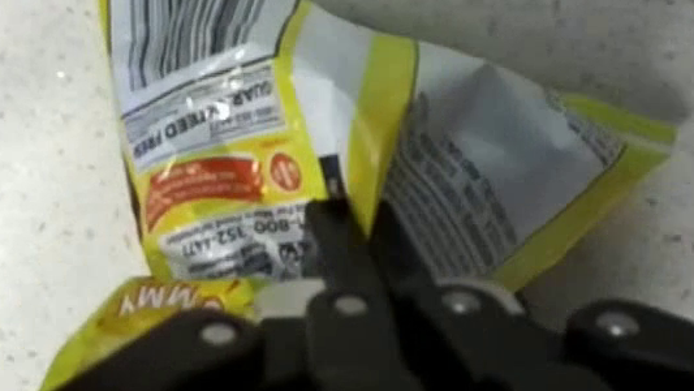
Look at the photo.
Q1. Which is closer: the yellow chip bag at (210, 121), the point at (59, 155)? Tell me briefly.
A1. The yellow chip bag at (210, 121).

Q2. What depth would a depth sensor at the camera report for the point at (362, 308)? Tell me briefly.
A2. 5.1 inches, roughly.

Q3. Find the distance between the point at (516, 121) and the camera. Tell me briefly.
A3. It's roughly 7.4 inches from the lens.

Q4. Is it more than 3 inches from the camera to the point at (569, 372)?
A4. Yes

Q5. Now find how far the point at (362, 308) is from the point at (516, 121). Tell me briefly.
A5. About 2.8 inches, straight-line.

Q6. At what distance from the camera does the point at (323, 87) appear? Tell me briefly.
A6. 6.9 inches from the camera.

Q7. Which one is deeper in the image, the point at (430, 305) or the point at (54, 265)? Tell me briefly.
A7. The point at (54, 265), I'd say.

